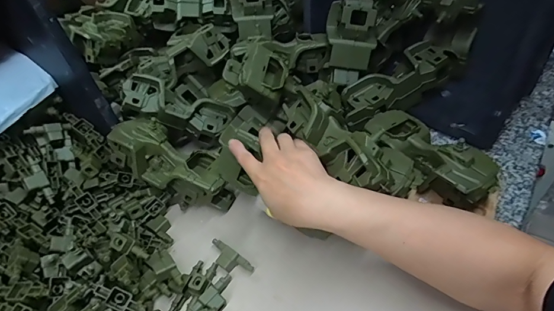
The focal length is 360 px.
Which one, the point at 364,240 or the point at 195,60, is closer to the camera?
the point at 364,240

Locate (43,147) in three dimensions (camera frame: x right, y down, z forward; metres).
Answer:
(-0.331, -0.011, 0.500)

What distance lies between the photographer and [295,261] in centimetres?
43.3

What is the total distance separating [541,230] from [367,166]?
123.9 cm

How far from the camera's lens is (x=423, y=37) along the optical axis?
1.961ft

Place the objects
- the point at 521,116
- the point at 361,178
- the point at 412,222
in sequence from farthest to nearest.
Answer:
the point at 521,116 → the point at 361,178 → the point at 412,222

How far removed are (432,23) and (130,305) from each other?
57.7cm

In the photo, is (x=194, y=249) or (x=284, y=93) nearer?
(x=194, y=249)

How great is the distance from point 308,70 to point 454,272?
40.0cm

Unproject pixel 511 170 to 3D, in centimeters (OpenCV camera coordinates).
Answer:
(32.7, 2.2, 50.3)

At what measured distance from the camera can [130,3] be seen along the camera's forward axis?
738mm

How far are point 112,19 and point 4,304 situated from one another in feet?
1.834

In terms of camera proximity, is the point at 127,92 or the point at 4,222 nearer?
the point at 4,222

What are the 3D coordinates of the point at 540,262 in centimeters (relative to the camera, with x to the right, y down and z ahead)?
(22.4, 9.1, 30.4)

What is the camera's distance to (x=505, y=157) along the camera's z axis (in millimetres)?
522

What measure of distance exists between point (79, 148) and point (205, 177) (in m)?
0.206

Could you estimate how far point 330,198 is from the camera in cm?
34.3

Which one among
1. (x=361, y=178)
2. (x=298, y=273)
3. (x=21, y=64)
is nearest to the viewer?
(x=361, y=178)

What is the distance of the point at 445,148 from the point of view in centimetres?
44.9

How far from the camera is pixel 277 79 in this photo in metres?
0.538

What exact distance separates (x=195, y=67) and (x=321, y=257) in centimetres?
38.4

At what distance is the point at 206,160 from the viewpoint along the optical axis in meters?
0.514

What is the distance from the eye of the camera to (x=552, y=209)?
1.218 meters
